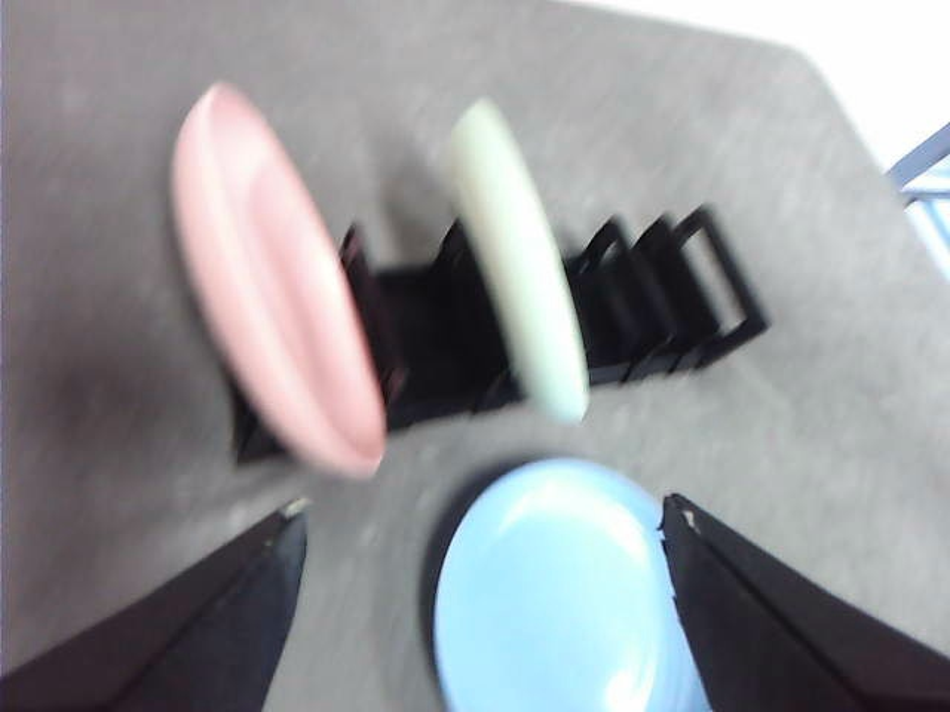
1. To get the blue plate @ (555, 611) onto the pink plate @ (278, 252), is the required image direction down or up? Return JSON.
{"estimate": "up"}
2. Moving the blue plate @ (555, 611) horizontally to reach the pink plate @ (278, 252): right or left? Return JSON.
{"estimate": "left"}
